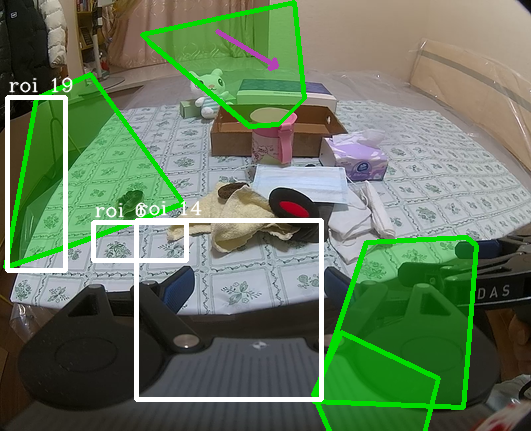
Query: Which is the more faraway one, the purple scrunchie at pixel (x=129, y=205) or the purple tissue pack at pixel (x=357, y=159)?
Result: the purple tissue pack
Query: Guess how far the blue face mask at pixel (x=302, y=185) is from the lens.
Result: 0.441 metres
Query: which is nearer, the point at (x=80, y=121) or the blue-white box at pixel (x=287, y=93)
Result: the blue-white box at pixel (x=287, y=93)
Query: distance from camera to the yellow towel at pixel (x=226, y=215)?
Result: 0.369 metres
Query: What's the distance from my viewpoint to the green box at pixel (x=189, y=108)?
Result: 0.760 metres
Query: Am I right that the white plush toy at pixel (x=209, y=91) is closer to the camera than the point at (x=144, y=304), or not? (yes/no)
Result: no
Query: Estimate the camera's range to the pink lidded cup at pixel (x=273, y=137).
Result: 0.450 metres
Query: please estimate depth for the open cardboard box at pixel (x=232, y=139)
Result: 0.555 metres
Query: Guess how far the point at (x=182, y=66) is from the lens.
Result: 1.690 metres
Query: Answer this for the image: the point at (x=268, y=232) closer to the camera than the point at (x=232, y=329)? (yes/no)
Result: no
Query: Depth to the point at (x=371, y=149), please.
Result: 0.509 metres
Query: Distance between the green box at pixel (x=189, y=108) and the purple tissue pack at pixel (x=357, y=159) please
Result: 0.570 metres
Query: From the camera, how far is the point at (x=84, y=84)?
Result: 1.411 metres
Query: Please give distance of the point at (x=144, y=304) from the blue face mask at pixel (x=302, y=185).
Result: 0.391 metres
